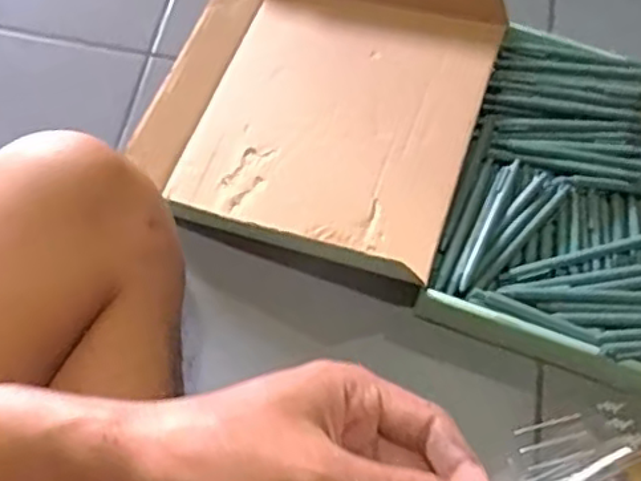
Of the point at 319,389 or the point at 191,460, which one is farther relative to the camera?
the point at 319,389

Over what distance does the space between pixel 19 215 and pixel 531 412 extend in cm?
42.5

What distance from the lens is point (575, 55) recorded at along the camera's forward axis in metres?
0.739

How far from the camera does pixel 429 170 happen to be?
66.5cm

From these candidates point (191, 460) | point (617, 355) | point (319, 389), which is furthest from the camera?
point (617, 355)

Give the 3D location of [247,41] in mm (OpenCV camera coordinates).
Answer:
(-75, -204, 768)

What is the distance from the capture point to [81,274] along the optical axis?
43.8 cm

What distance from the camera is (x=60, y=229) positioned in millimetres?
429

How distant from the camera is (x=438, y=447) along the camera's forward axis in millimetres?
297

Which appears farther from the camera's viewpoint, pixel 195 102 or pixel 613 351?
pixel 195 102

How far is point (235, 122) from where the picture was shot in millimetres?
709

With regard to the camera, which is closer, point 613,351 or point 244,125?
point 613,351

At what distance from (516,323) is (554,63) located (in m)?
0.269

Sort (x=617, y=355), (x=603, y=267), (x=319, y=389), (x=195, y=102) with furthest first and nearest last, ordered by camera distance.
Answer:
(x=195, y=102), (x=603, y=267), (x=617, y=355), (x=319, y=389)

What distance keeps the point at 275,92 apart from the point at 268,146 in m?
0.065

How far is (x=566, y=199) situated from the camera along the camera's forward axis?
26.64 inches

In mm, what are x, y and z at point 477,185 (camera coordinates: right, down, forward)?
(137, -49, 676)

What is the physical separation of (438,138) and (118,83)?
317mm

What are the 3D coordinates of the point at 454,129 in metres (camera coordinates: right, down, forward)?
(0.120, -0.100, 0.688)

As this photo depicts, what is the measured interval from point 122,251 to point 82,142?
2.73 inches

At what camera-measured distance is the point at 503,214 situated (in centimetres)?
66.4

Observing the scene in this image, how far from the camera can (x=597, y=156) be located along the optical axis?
2.279 ft

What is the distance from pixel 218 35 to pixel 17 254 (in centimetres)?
40.9
